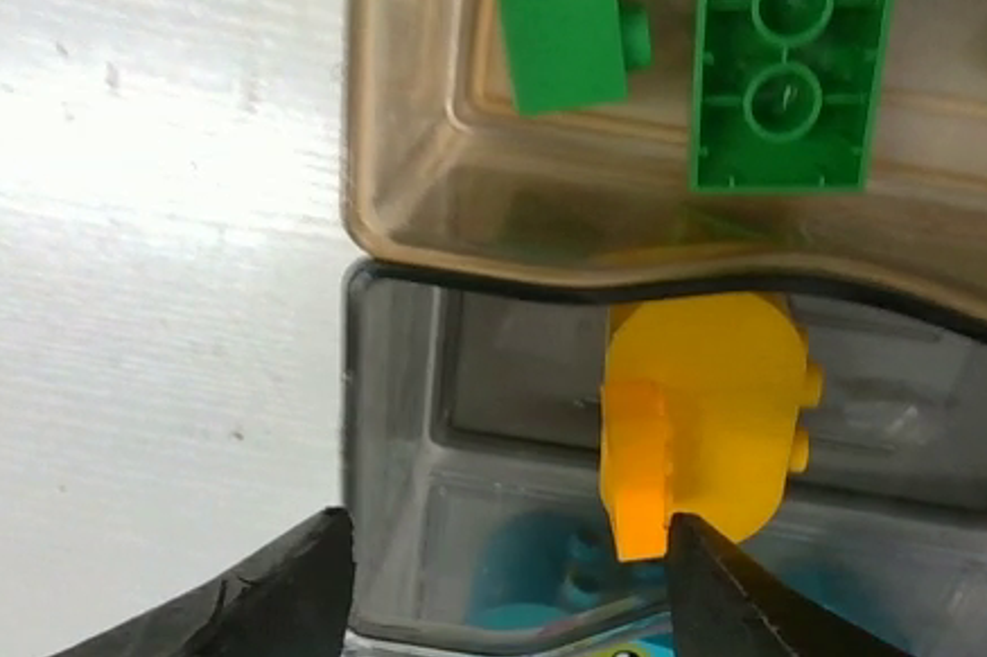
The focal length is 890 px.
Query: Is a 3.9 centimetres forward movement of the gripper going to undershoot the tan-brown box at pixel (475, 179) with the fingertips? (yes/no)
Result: Yes.
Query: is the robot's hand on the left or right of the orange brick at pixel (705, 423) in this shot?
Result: Left.
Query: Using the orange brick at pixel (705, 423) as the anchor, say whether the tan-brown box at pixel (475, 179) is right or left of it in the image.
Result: Left.
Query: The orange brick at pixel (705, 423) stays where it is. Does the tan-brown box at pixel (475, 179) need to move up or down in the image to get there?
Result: Down.
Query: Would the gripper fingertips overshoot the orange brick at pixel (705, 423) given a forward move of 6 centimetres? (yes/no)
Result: Yes.
